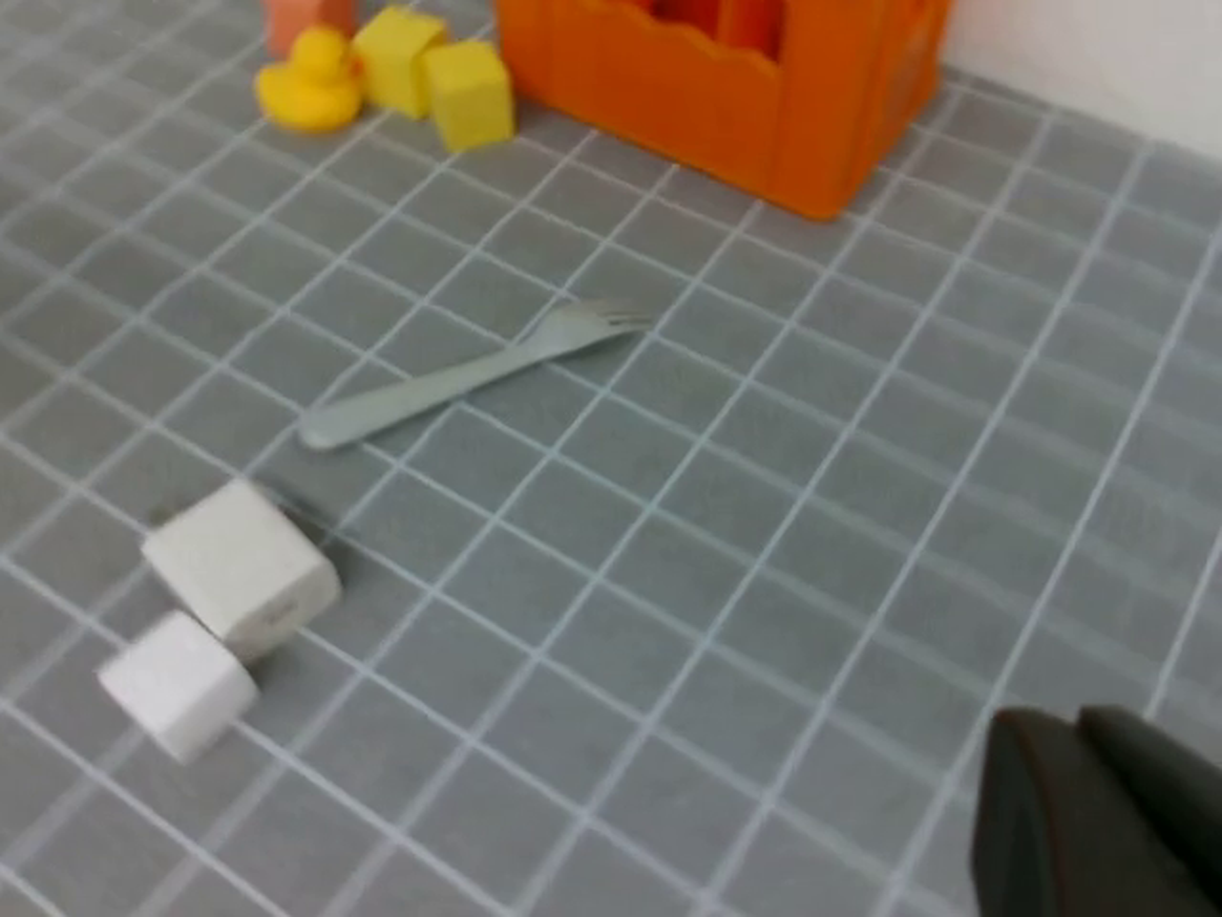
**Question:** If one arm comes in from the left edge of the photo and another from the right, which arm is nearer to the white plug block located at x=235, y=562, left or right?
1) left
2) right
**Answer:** 1) left

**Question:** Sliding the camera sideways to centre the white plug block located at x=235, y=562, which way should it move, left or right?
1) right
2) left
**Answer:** 2) left

